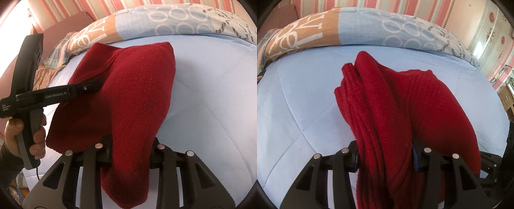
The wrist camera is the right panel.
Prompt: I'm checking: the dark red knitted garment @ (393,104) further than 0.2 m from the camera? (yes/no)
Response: No.

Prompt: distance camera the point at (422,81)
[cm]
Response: 14.3 cm.

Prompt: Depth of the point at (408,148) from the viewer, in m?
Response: 0.080 m.

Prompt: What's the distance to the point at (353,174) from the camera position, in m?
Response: 0.126 m.

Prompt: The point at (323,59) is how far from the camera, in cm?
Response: 28.2 cm.

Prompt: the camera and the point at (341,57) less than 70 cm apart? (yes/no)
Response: Yes.

